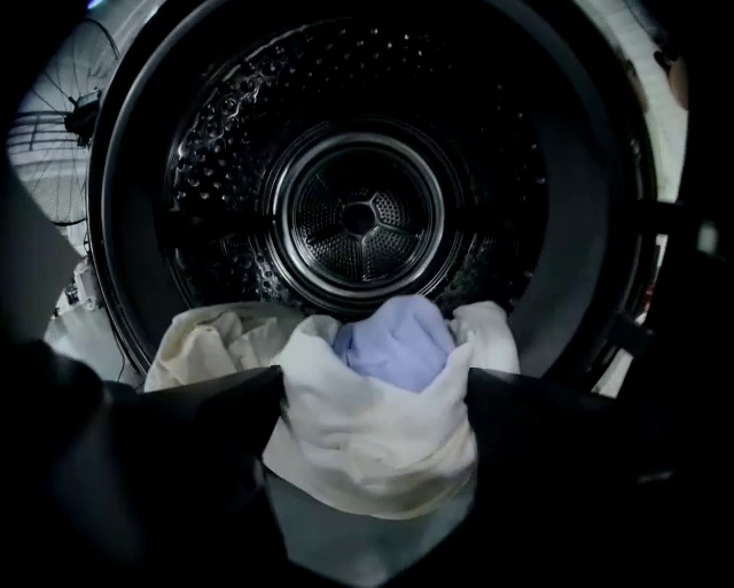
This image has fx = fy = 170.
**Where in the image can you see the machine?**
358,218

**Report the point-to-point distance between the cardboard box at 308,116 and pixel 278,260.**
I don't see a cardboard box.

